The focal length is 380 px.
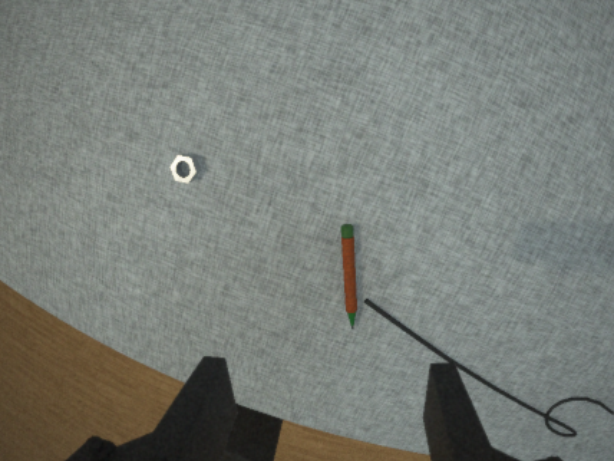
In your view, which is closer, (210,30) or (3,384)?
(210,30)

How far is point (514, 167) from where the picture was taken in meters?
0.244

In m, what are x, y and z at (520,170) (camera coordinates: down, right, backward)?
(-0.045, 0.156, -0.243)

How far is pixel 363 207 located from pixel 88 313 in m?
0.300

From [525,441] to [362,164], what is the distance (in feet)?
1.174

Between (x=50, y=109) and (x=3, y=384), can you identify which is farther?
(x=3, y=384)

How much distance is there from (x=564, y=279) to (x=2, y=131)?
559 mm

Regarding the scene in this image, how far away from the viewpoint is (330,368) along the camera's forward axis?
0.319 metres

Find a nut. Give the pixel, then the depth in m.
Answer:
[180, 171], 0.277 m

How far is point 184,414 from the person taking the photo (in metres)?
0.086

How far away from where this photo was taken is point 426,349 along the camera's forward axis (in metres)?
0.301

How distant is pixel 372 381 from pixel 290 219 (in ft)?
0.541

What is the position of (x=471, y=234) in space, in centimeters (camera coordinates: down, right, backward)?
(0.3, 12.3, -26.4)

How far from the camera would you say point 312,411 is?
1.116ft

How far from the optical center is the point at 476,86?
0.231 metres

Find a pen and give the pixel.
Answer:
(349, 272)

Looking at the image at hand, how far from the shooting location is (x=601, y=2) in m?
0.188

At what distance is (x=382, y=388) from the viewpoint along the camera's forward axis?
0.320 meters
